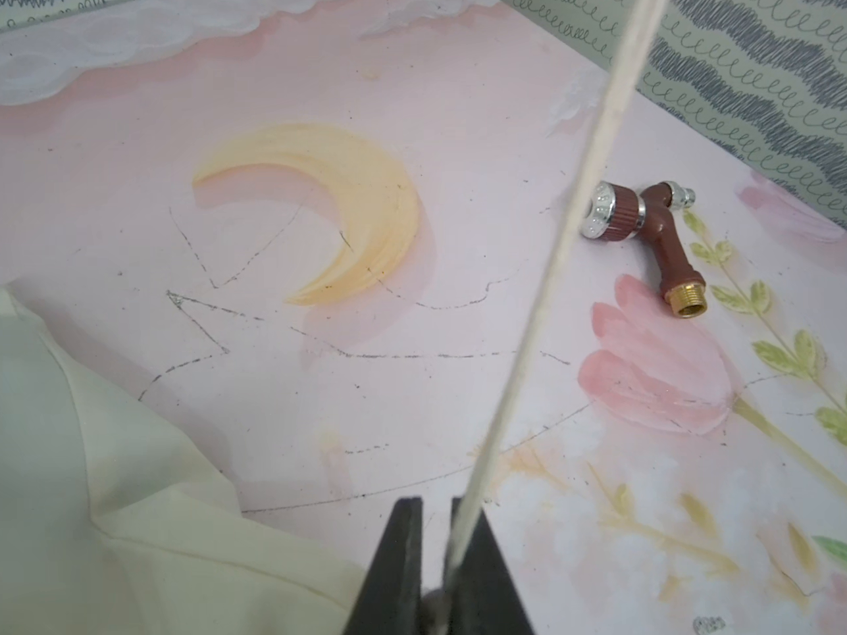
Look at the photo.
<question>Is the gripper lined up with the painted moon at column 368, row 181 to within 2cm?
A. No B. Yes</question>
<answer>A.</answer>
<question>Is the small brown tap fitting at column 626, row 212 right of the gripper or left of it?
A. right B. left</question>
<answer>A.</answer>
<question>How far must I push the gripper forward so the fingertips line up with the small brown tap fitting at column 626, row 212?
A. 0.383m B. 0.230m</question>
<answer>B.</answer>
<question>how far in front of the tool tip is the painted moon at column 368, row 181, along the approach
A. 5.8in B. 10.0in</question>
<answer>B.</answer>
